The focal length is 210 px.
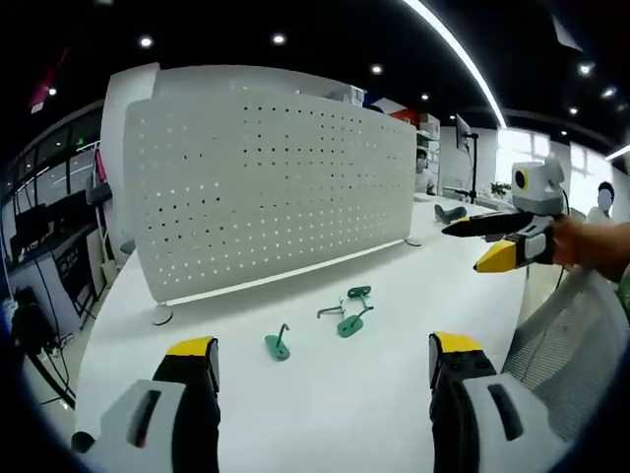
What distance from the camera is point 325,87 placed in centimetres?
272.6

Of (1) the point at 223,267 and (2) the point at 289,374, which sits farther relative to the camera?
(1) the point at 223,267

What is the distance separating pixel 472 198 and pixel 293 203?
212.5cm

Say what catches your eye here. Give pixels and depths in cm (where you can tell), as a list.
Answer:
- green hooks (349, 327): 28.5 cm
- white table (394, 414)
- upright pegboard plate (267, 187): 35.5 cm

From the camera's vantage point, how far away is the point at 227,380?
0.624 ft

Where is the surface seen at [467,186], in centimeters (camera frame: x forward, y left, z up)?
(397.3, -352.2, 129.9)

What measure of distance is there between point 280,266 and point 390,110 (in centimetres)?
455.2

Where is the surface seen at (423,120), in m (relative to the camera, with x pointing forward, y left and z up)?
(3.921, -2.468, 2.867)

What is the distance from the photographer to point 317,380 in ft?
0.667

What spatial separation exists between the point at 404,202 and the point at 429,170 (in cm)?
428.8

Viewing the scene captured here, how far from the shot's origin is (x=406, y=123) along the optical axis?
49.7 cm

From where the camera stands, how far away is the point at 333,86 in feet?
9.169

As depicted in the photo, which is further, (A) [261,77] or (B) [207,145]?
(A) [261,77]

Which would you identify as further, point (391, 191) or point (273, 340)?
point (391, 191)

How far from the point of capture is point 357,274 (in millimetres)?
445

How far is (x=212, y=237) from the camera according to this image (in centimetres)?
32.6

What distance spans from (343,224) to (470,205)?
1572 millimetres

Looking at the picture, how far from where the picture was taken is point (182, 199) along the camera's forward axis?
27.9 cm
